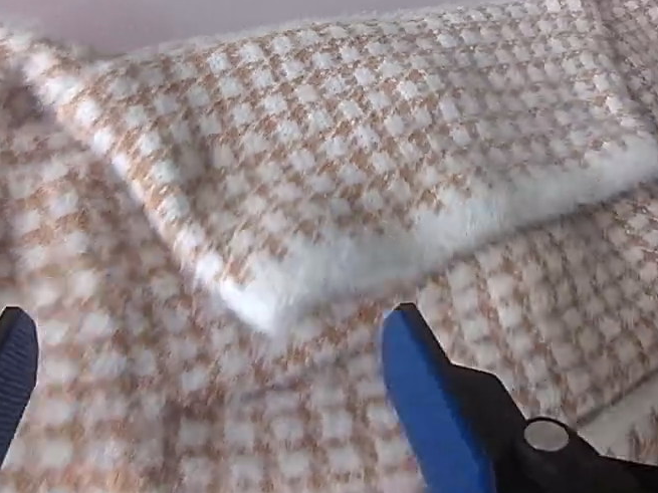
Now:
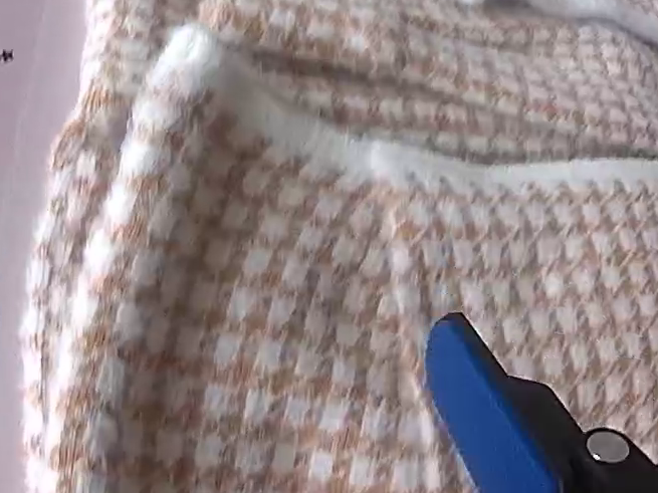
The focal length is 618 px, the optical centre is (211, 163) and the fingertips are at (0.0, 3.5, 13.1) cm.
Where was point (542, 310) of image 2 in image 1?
out of view
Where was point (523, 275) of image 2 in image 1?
out of view
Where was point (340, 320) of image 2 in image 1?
out of view
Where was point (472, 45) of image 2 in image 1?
[287, 398]
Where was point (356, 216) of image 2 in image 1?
out of view
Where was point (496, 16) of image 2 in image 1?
[320, 319]
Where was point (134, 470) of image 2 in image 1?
out of view
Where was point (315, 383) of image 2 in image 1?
out of view
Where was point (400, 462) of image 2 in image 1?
out of view
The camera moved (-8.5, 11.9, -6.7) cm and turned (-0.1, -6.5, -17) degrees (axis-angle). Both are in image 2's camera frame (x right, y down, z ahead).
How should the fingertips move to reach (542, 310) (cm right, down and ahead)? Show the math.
In image 1: out of view, so can't triangulate
Depth by eye ≈ 17.4 cm
Right of the camera ≈ 10.7 cm
Down from the camera ≈ 4.7 cm
Offset = (right, down, depth) - fingertips = (10.7, 4.7, 17.4) - (0.0, 3.5, 13.1) = (10.7, 1.2, 4.3) cm
Between the fingers? no
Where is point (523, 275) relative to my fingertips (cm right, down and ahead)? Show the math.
In image 1: out of view, so can't triangulate
Depth by eye ≈ 18.0 cm
Right of the camera ≈ 10.2 cm
Down from the camera ≈ 3.6 cm
Offset = (right, down, depth) - fingertips = (10.2, 3.6, 18.0) - (0.0, 3.5, 13.1) = (10.2, 0.1, 4.9) cm
Between the fingers? no
